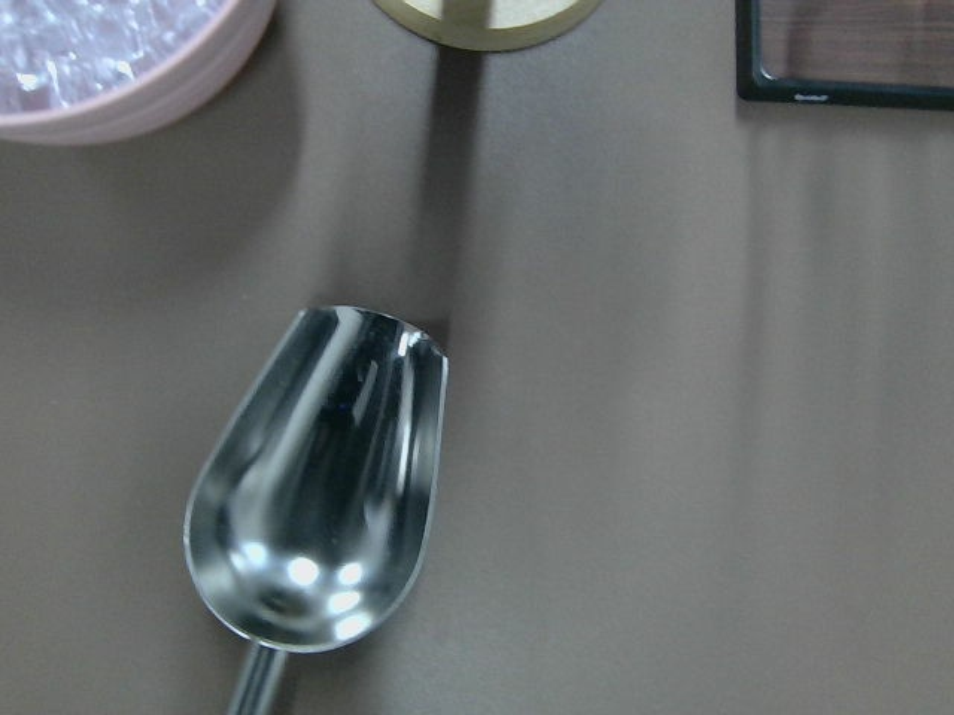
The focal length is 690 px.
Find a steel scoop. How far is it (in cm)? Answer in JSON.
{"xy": [313, 498], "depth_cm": 30.0}
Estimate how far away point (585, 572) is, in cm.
32.9
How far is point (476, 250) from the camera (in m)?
0.337
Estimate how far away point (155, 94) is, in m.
0.269
